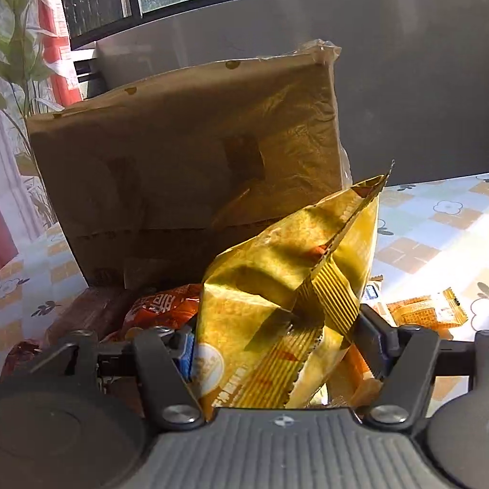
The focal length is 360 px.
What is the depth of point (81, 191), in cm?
30.4
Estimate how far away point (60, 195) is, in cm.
31.1
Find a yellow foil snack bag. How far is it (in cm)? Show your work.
Position in the image: (282, 295)
Opposite edges: (203, 279), (358, 306)
Apparent size = sqrt((358 - 203)^2 + (306 - 279)^2) = 157 px
Physical size ≈ 5.4 cm
Distance from the camera = focal length * physical size / apparent size = 360 * 5.4 / 157 = 12.4 cm
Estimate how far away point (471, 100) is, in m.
1.45
